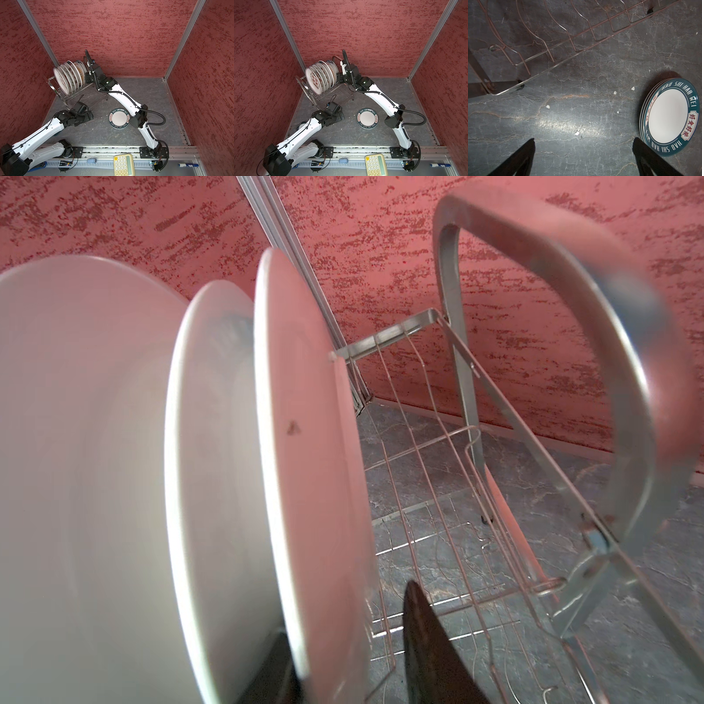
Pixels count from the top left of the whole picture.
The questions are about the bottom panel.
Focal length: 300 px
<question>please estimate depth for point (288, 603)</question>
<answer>6.2 centimetres.</answer>
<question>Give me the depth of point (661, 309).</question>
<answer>6.7 centimetres.</answer>
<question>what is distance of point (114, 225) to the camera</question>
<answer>34.7 centimetres.</answer>
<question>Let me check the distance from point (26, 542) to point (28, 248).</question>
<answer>40.0 centimetres.</answer>
